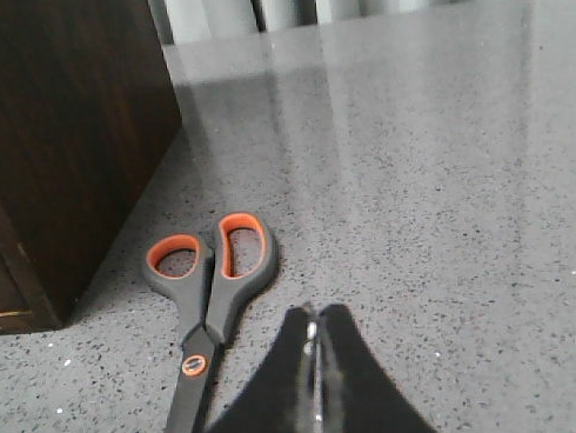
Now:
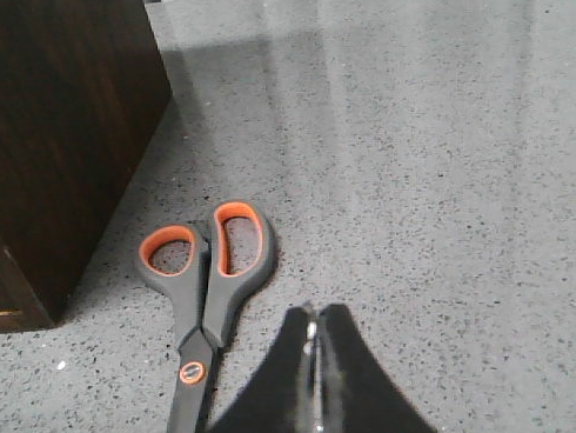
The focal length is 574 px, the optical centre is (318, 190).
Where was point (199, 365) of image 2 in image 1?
[201, 358]
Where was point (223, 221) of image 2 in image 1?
[228, 232]
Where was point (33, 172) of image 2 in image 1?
[49, 176]
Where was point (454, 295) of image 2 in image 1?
[450, 296]
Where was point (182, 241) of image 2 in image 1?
[188, 250]
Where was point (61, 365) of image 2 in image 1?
[67, 362]
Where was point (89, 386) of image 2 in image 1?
[94, 381]
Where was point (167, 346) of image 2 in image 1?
[171, 344]
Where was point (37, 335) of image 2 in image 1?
[44, 336]
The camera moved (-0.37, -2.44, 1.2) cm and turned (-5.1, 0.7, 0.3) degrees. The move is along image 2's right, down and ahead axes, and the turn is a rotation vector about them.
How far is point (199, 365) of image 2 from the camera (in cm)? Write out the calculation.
Same point in image 1: (201, 358)
Lens distortion: small
Corrected for the turn = (201, 358) rotated by (5.1, -0.7, -0.3) degrees = (197, 305)
Shift in y = 305 - 365 = -60 px
Pixels from centre = 305 - 190 = 115 px
Depth = (focal length * move down - pixels from centre * move ahead) / shift = (574 * (-2.44) - 115 * 1.2) / (-60) = (-1400.56 - 138) / (-60) = -1538.56 / (-60) = 25.6 cm
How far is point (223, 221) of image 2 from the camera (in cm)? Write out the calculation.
Same point in image 1: (228, 232)
Lens distortion: small
Corrected for the turn = (228, 232) rotated by (5.1, -0.7, -0.3) degrees = (221, 181)
Shift in y = 181 - 221 = -40 px
Pixels from centre = 181 - 190 = -9 px
Depth = (focal length * move down - pixels from centre * move ahead) / shift = (574 * (-2.44) - (-9) * 1.2) / (-40) = (-1400.56 - (-10.8)) / (-40) = -1389.76 / (-40) = 34.7 cm
